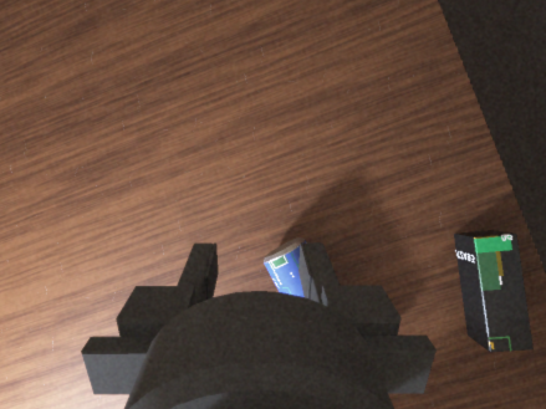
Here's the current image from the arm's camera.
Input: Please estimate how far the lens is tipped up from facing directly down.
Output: 3 deg.
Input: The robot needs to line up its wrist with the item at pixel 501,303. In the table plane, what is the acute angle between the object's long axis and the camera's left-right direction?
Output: 83 deg.
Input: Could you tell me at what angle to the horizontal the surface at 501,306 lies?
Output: 0 deg.
